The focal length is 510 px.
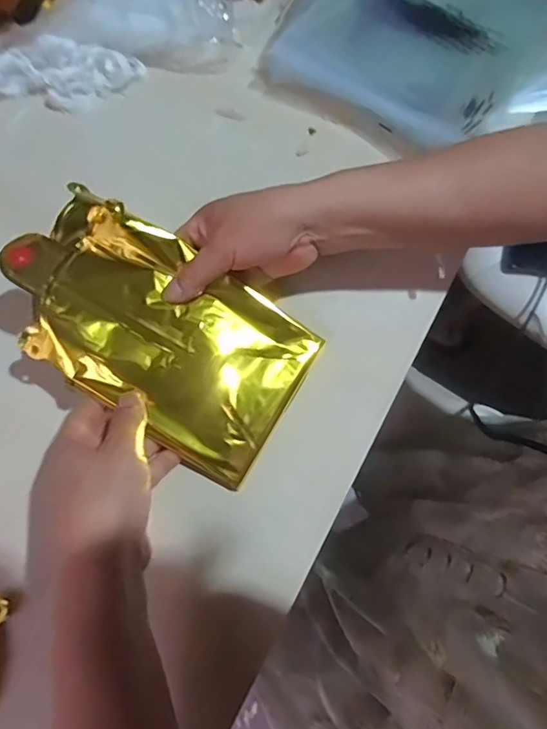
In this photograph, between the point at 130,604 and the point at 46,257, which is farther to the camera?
the point at 46,257

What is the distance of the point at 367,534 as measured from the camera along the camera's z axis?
0.556 metres

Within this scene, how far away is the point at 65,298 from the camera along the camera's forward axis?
1.202ft

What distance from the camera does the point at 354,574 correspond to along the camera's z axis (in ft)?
1.662

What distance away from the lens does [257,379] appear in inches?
14.97

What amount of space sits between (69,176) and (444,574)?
0.472m

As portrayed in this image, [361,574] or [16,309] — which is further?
[361,574]

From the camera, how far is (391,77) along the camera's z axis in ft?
1.503

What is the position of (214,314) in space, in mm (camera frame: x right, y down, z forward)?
(-43, -38, 378)

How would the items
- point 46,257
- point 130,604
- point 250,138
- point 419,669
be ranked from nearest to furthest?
point 130,604
point 419,669
point 46,257
point 250,138

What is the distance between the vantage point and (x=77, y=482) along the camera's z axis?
0.982ft

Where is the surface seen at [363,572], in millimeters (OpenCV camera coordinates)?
(85, 192, 488)

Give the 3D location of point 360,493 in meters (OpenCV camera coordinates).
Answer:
(0.115, 0.167, 0.682)

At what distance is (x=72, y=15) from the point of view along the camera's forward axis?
0.484 metres

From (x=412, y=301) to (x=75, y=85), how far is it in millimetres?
382

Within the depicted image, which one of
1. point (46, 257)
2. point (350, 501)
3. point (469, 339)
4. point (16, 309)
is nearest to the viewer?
point (46, 257)

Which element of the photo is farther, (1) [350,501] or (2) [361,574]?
(1) [350,501]

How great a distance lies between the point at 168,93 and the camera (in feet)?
1.605

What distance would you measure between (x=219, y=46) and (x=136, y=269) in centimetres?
29.0

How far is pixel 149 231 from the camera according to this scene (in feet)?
1.223

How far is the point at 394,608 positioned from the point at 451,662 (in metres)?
0.102

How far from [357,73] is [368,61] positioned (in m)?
0.019

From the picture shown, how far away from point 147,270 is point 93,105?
23.3 centimetres
